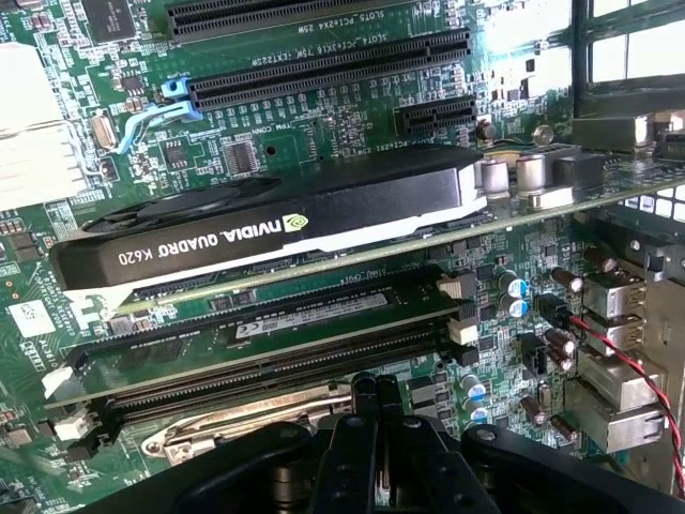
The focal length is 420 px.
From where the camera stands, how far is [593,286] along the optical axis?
17.3cm

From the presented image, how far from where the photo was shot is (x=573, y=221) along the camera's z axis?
0.170 meters

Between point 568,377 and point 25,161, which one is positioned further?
point 568,377

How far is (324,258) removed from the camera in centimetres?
8.5

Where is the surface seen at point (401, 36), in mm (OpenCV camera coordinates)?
(20, -75, 139)

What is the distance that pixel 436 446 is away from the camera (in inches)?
3.66

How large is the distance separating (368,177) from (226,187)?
0.157 ft

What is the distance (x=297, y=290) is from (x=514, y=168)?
0.299 ft

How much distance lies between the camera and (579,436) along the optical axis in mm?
211

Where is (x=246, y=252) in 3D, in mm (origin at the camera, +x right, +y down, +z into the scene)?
(-19, -2, 83)

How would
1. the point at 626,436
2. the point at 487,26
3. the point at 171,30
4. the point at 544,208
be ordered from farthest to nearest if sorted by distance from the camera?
1. the point at 626,436
2. the point at 487,26
3. the point at 171,30
4. the point at 544,208

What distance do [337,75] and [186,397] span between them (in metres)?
0.134

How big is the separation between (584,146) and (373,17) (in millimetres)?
82

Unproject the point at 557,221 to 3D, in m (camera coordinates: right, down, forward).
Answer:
(0.087, -0.016, 0.169)

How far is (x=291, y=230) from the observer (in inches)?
3.24

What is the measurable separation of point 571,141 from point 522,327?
0.259 feet

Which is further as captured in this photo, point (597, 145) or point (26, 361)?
point (26, 361)

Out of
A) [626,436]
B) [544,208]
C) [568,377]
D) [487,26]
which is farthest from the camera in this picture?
[568,377]

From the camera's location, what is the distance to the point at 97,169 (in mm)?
139

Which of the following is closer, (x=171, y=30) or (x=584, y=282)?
(x=171, y=30)

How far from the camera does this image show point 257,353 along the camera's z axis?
0.440 feet

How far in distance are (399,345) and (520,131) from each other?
0.095 metres

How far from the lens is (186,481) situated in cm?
7.9
